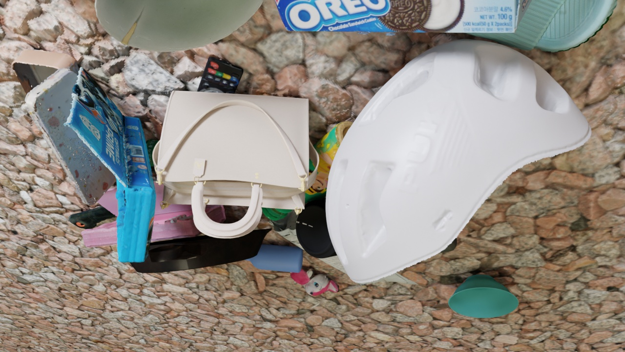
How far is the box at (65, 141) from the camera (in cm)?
63.8
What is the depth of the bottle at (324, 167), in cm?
64.7
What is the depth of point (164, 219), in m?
0.679
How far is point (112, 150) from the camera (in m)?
0.513
